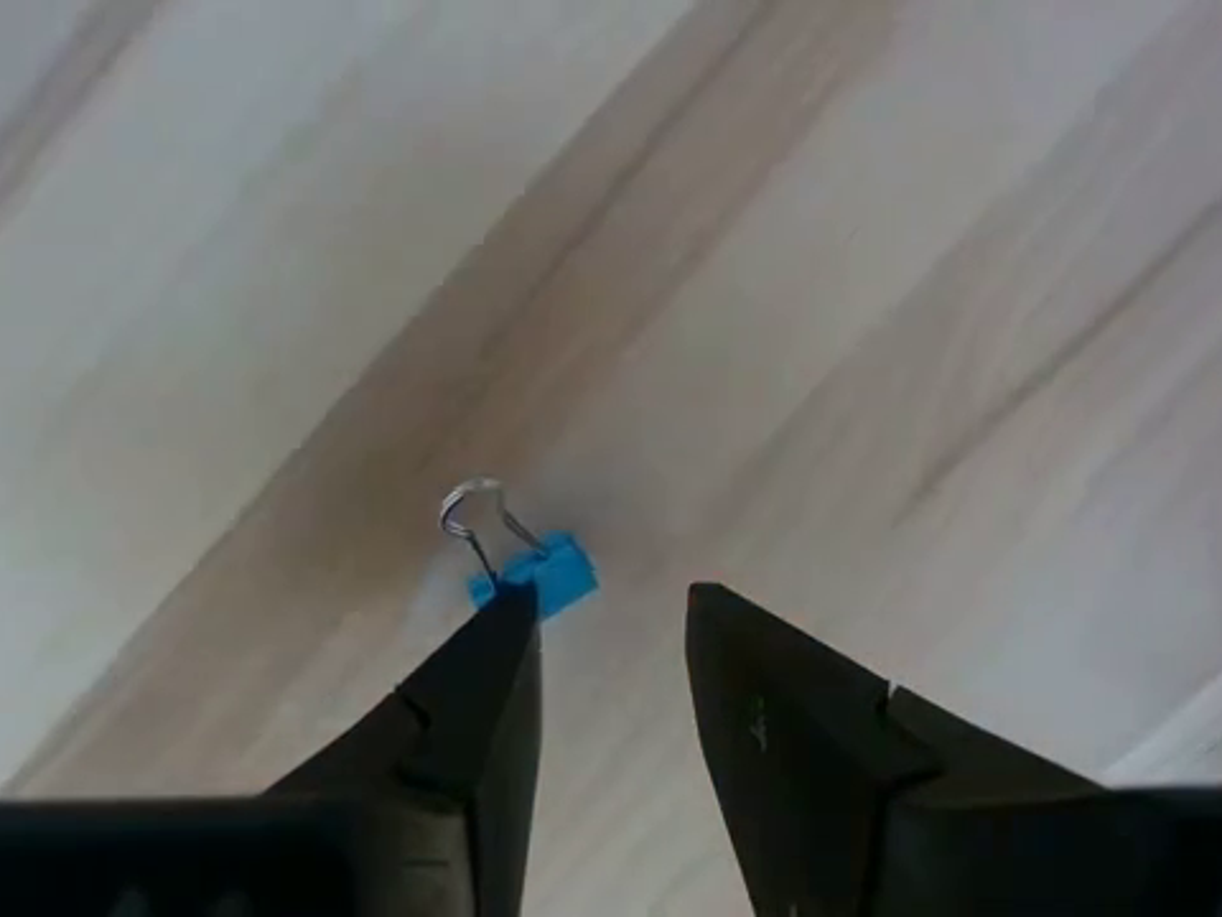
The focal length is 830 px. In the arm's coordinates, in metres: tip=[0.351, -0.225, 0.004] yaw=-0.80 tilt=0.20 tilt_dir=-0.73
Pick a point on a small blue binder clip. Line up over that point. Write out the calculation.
Small blue binder clip: at (530, 571)
Spot straight below the gripper: (608, 611)
Gap right in the image ≈ -0.011 m
Gap up in the image ≈ 0.008 m
Image right, in the arm's axes = (cos(yaw), sin(yaw)) = (cos(-0.80), sin(-0.80)) = (0.697, -0.717)
Image up, in the arm's axes = (-sin(yaw), cos(yaw)) = (0.717, 0.697)
Move = gap right × image right + gap up × image up = -0.011 × (0.697, -0.717) + 0.008 × (0.717, 0.697) = (-0.002, 0.013) m
New position = tip + move = (0.351, -0.225) + (-0.002, 0.013) = (0.349, -0.212) m
Length of the move = √((-0.002)² + 0.013²) = 0.013 m
Already lined up (within 0.02 m)? 0.013 < 0.02, so yes
